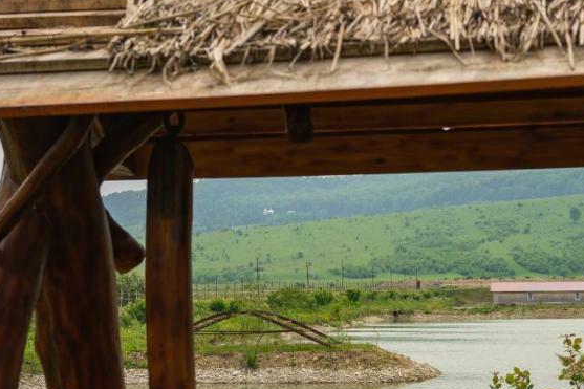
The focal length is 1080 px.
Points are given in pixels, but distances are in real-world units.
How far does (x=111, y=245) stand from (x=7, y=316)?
2.36 ft

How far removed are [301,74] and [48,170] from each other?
35.3 inches

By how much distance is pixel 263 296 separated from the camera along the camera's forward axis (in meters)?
46.1

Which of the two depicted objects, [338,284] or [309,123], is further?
[338,284]

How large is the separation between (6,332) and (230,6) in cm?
112

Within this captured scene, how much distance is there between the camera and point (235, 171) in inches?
193

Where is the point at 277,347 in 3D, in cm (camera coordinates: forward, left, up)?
(2490, 34, -353)

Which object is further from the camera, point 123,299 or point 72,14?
point 123,299

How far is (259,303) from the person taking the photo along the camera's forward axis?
1461 inches

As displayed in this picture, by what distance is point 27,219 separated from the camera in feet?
11.0

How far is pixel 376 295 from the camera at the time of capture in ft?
151

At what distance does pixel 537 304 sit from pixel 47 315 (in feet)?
153

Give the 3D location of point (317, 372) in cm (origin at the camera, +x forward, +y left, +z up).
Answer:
(2322, -53, -385)

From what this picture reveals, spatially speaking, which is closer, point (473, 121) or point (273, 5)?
point (273, 5)

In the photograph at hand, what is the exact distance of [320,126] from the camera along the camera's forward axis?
4373mm

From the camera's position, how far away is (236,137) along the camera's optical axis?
460 cm

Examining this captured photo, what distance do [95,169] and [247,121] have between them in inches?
33.1

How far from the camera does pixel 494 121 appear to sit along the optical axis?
165 inches

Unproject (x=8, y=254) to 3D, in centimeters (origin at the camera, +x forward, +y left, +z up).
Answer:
(326, 82, -18)

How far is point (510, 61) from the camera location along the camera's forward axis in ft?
8.70

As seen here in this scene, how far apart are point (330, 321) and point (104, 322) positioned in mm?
29490

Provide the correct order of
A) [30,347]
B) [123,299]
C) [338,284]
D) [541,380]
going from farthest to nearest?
[338,284]
[123,299]
[30,347]
[541,380]

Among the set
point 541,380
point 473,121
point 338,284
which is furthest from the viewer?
point 338,284
